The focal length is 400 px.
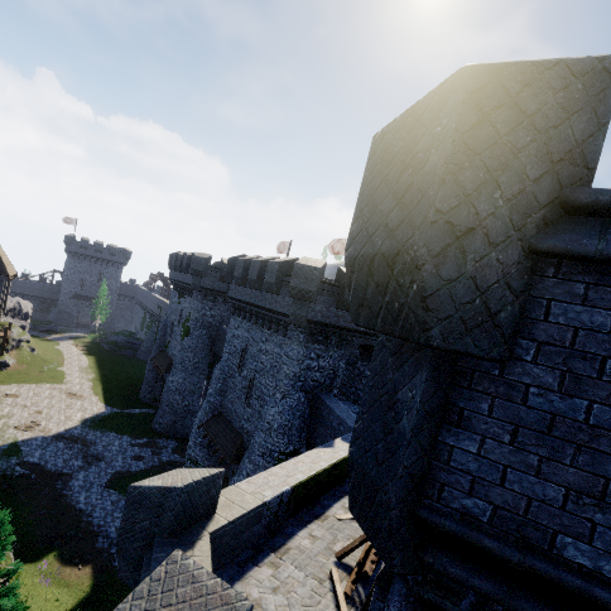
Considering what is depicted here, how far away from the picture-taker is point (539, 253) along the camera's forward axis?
112 inches

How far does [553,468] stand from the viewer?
2707 mm

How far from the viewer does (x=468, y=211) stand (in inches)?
107

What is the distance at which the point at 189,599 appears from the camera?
4692 millimetres

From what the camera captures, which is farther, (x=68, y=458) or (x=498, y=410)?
(x=68, y=458)

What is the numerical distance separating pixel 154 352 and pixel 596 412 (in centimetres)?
4700

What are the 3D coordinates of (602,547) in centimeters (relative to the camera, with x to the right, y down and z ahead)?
(189, 155, 253)

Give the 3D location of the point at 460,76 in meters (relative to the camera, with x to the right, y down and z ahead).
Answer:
(0.97, -1.43, 2.68)

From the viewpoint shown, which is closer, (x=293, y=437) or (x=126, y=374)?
(x=293, y=437)

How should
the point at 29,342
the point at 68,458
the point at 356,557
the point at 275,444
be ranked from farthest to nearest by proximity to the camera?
1. the point at 29,342
2. the point at 68,458
3. the point at 275,444
4. the point at 356,557

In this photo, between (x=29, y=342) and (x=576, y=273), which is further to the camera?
(x=29, y=342)

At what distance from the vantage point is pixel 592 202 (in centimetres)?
281

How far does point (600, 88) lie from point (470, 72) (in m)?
1.03

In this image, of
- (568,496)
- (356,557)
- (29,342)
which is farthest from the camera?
(29,342)

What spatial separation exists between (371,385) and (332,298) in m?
17.9

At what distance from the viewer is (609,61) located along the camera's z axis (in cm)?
293

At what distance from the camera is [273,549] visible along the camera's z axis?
901cm

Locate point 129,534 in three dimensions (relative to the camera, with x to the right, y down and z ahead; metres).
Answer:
(-3.36, 4.38, 7.34)

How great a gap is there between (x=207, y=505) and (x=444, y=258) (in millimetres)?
7256

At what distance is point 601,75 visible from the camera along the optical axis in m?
2.92

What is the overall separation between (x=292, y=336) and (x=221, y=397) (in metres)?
9.49

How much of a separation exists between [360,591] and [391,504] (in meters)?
7.01

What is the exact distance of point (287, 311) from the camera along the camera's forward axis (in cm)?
2147
